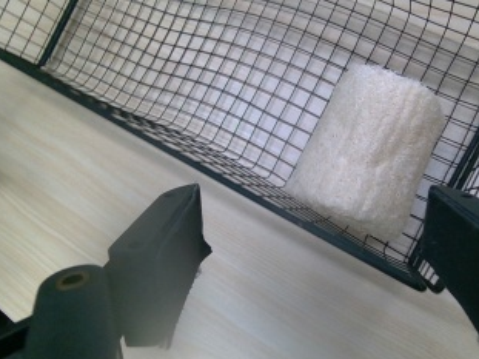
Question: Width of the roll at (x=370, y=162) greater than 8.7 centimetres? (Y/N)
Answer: N

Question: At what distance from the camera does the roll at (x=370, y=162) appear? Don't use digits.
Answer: Sixteen centimetres

